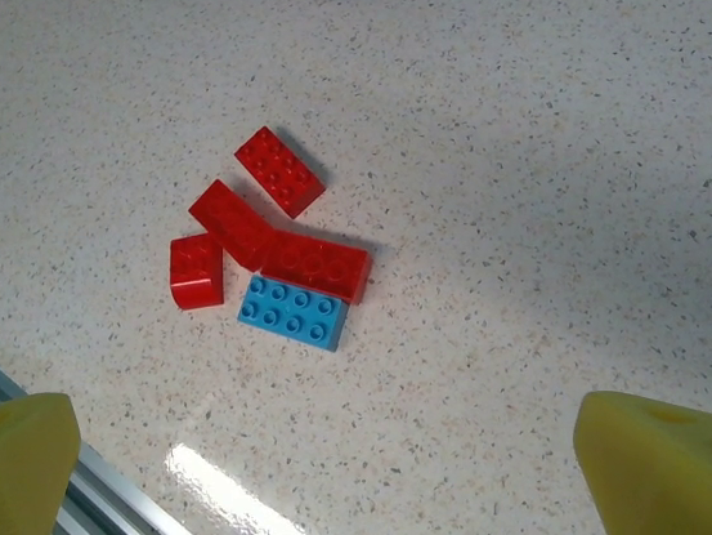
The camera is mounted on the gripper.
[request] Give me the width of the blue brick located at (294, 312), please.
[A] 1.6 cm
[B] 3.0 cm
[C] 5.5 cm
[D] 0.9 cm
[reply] B
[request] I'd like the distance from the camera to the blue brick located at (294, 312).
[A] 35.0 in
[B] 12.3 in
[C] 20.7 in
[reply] B
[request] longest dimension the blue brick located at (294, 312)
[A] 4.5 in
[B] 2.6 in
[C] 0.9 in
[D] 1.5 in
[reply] B
